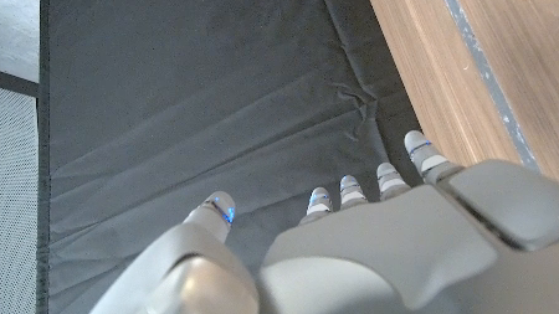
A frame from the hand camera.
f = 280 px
Distance of the surface at <399, 160> relative to the surface at <51, 152>? Give it in centimeters. Just the number.
87
I'd like the distance from the camera to the surface at <51, 152>. Give it in centimeters. Just the number.
80
I'm trying to figure out if the surface at <62, 279> or the surface at <288, 50> is closer to the camera. Which?
surface at <288, 50>
How far back from the lens is the surface at <9, 195>? Give it in centimeters. Just the number.
124
How far into the scene is the surface at <314, 142>, counting from the camera? Give it in centimeters. Just the number.
54
